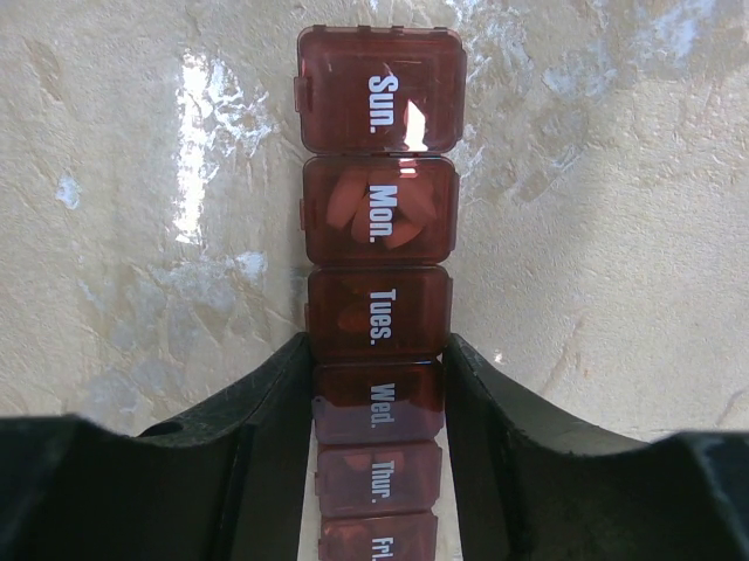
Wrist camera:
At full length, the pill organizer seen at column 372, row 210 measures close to 4.0 cm.
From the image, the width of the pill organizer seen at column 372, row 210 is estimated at 2.7 cm.
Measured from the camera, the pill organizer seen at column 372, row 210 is 11.7 cm away.
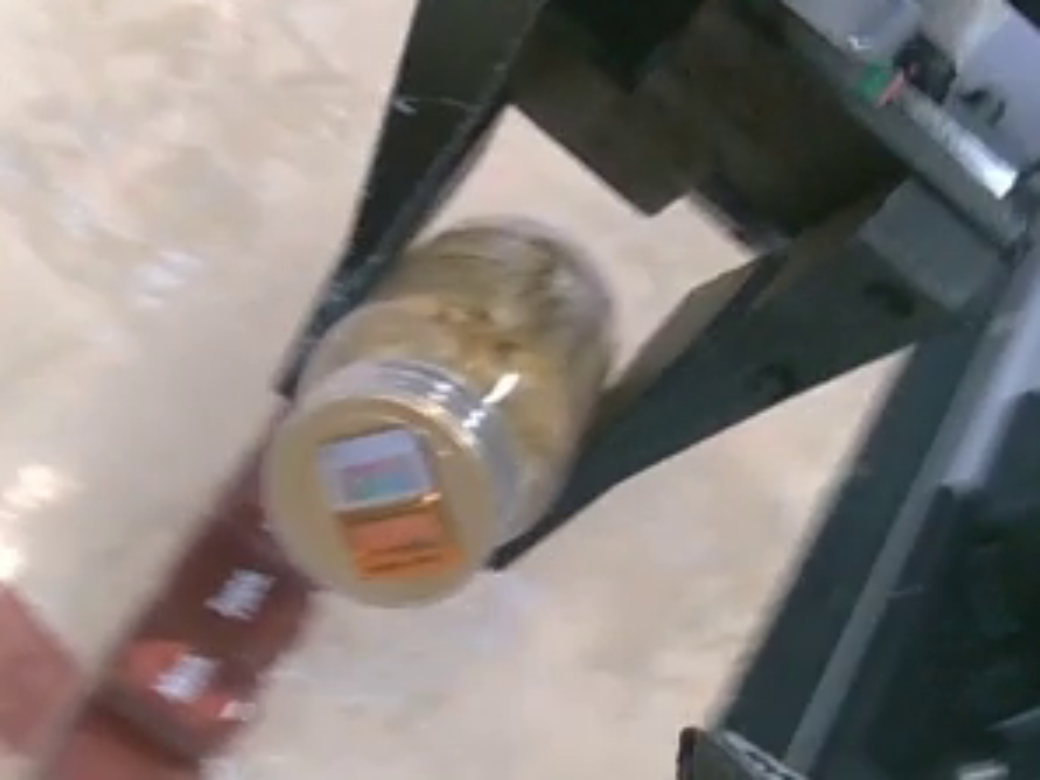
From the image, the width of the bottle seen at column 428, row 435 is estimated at 5.1 cm.
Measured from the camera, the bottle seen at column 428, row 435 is 21.4 cm away.
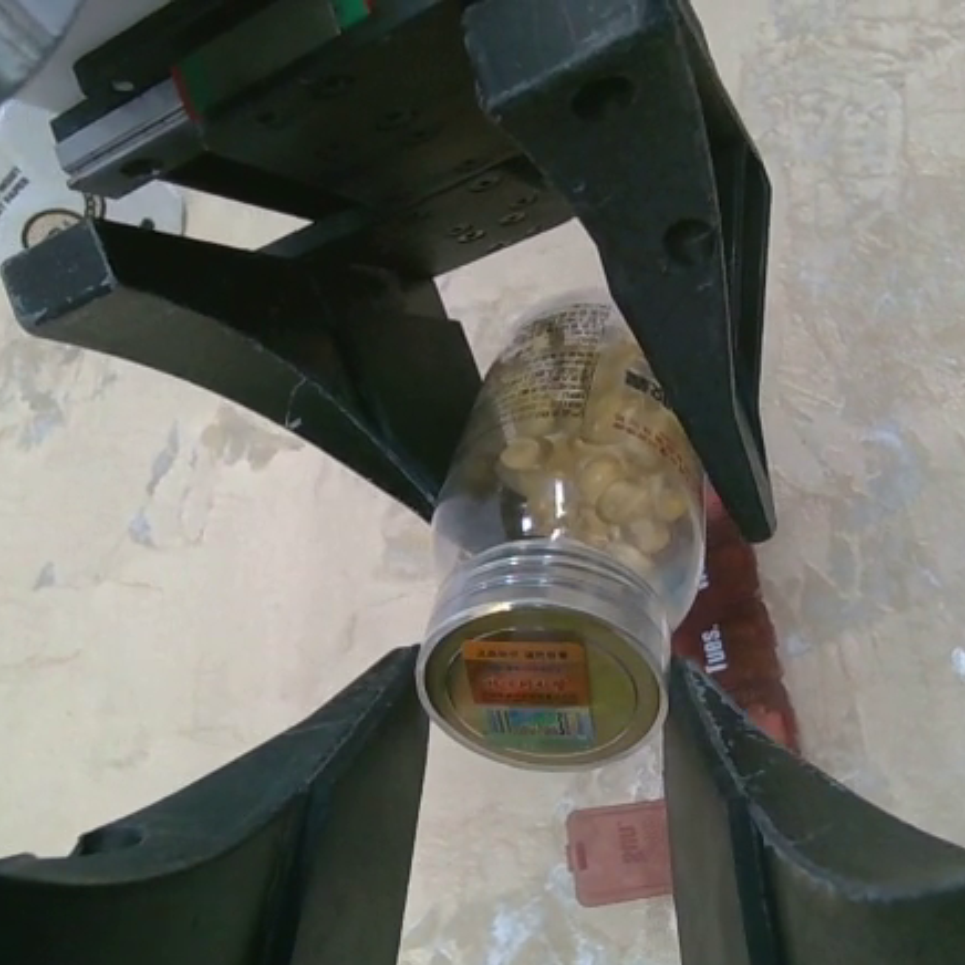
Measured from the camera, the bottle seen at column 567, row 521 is 14.5 cm away.
